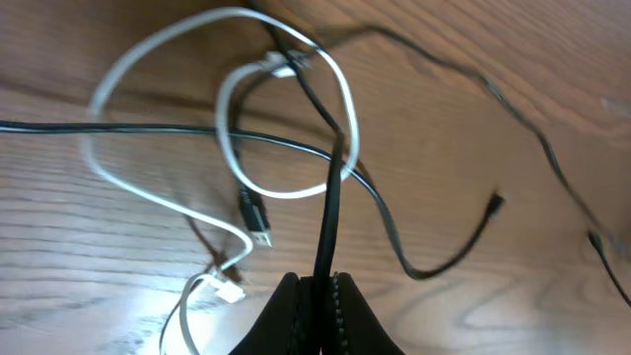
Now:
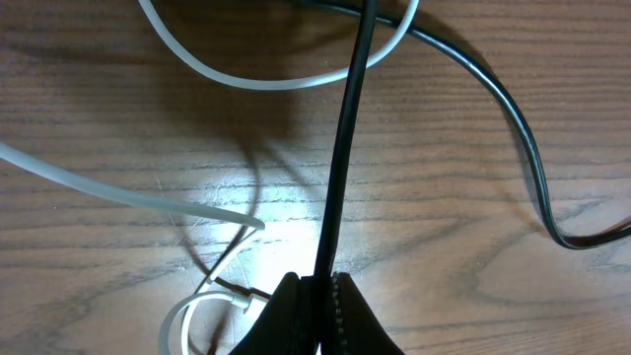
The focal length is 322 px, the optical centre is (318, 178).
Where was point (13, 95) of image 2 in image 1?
[193, 187]
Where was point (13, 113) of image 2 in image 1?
[188, 196]
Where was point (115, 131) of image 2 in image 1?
[232, 212]
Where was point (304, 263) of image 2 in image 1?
hidden
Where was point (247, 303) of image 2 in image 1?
hidden
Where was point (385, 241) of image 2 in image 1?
hidden
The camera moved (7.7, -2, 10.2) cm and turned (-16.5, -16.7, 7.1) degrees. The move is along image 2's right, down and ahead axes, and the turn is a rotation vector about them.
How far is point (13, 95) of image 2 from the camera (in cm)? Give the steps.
Same point in image 1: (193, 187)
Lens distortion: small
Corrected for the turn = (193, 187) rotated by (16.5, 16.7, -7.1) degrees = (287, 104)
Disparity in x = 287 - 13 = 274 px
Pixels from centre = 287 - 318 = -31 px
Depth = (focal length · move right - pixels from centre · move ahead) / disparity = (322 · 7.7 - (-31) · 10.2) / 274 = (2479.4 - (-316.2)) / 274 = 2795.6 / 274 = 10.2 cm
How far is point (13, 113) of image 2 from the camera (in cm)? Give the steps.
Same point in image 1: (188, 196)
Lens distortion: small
Corrected for the turn = (188, 196) rotated by (16.5, 16.7, -7.1) degrees = (284, 113)
Disparity in x = 284 - 13 = 271 px
Pixels from centre = 284 - 318 = -34 px
Depth = (focal length · move right - pixels from centre · move ahead) / disparity = (322 · 7.7 - (-34) · 10.2) / 271 = (2479.4 - (-346.8)) / 271 = 2826.2 / 271 = 10.4 cm
